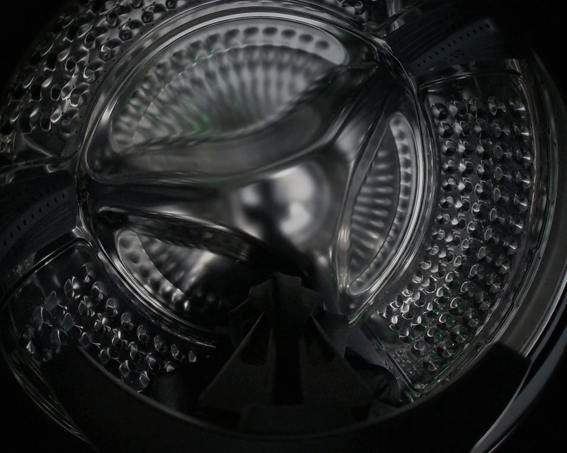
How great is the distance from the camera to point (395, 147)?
0.18 meters

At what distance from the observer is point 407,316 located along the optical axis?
0.18 m

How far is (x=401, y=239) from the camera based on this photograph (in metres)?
0.25

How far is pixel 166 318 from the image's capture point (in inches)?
6.98

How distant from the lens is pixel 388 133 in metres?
0.16

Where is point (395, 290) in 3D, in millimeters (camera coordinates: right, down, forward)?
(203, 117, 225)

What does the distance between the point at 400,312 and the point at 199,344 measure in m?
0.33

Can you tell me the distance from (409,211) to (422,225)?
37 millimetres

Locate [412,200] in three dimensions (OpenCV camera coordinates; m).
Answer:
(0.240, -0.048, 0.231)

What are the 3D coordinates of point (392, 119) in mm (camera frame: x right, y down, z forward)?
(150, -147, 156)

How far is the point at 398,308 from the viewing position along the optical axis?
0.666 ft

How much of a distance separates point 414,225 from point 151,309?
0.46 meters

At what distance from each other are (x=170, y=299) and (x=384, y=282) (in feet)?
1.20

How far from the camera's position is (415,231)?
227 millimetres

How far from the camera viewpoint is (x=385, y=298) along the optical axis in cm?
23.5

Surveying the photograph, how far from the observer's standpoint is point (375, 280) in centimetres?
26.2

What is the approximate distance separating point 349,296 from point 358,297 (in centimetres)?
2.9
